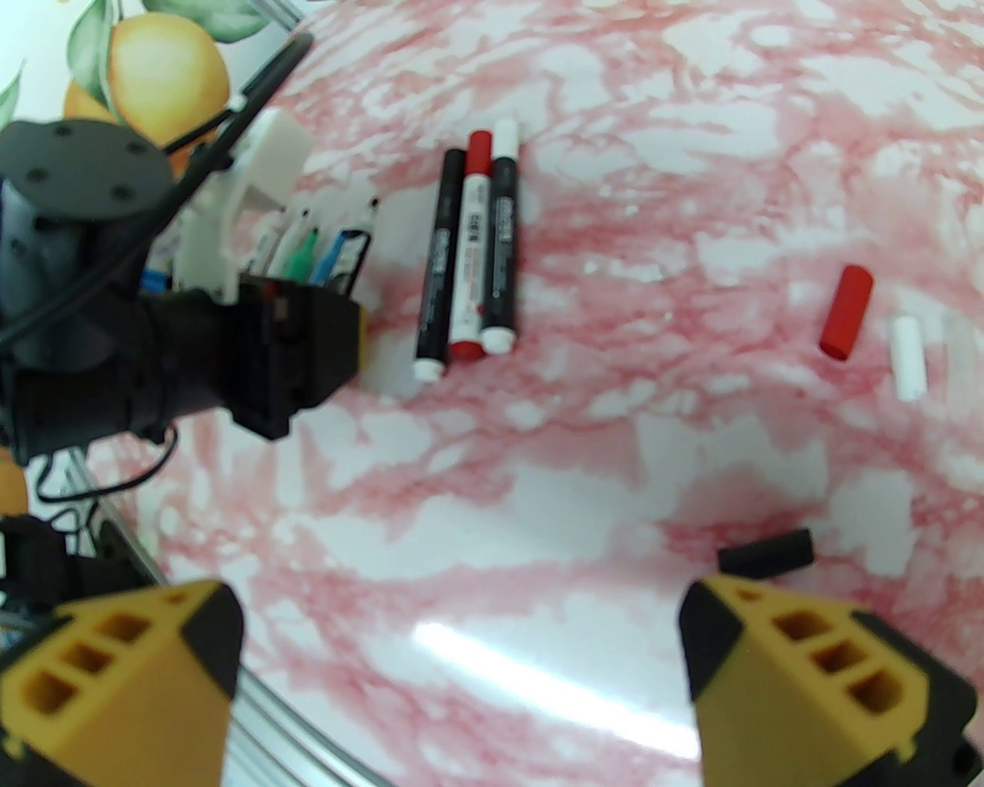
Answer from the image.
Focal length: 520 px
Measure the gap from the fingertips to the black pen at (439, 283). 0.194 m
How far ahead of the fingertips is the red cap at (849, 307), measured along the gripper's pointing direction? 0.091 m
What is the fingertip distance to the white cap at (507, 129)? 0.267 m
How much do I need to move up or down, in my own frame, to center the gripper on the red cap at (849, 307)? 0.036 m up
